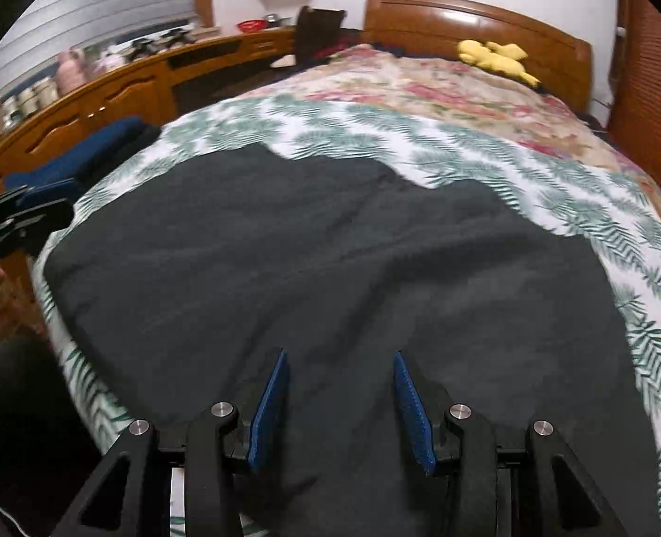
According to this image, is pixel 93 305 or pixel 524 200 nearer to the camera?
pixel 93 305

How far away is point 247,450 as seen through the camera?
0.06 metres

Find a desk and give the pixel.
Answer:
[113, 87]

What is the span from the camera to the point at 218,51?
3.721ft

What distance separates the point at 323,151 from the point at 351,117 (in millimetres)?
185

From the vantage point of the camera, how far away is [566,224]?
29.3 cm

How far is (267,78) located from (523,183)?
1504mm

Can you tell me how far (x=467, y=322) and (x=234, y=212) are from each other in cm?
20.0

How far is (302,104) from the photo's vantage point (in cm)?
61.1

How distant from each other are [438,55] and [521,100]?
66.1 cm

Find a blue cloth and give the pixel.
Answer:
(85, 158)

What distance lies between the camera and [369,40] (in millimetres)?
1410

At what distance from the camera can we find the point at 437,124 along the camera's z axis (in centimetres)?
52.8

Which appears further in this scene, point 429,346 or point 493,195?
point 493,195

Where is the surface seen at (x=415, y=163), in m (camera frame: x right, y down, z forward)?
(0.124, -0.155, 0.391)

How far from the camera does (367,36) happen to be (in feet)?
4.60

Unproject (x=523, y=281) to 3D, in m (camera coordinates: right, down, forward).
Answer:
(0.149, 0.008, 0.187)

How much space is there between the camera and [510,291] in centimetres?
17.9
